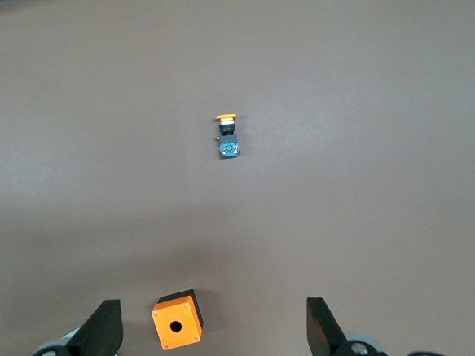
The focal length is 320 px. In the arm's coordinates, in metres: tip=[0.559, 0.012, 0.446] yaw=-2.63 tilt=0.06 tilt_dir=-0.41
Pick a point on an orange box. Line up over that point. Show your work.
Orange box: at (177, 320)
Where the gripper would land: (235, 204)
Error right in the picture ≈ -0.108 m
Error up in the picture ≈ -0.202 m
Picture right, in the arm's axes = (cos(yaw), sin(yaw)) = (cos(-2.63), sin(-2.63)) = (-0.872, -0.490)
Picture up, in the arm's axes = (-sin(yaw), cos(yaw)) = (0.490, -0.872)
Move = error right * picture right + error up * picture up = -0.108 * (-0.872, -0.490) + (-0.202) * (0.490, -0.872) = (-0.005, 0.229) m
New position = tip + move = (0.559, 0.012) + (-0.005, 0.229) = (0.554, 0.241) m
Distance to move = sqrt((-0.005)^2 + 0.229^2) = 0.229 m
Lined up before the move (within 0.02 m)? 0.229 >= 0.02, so no
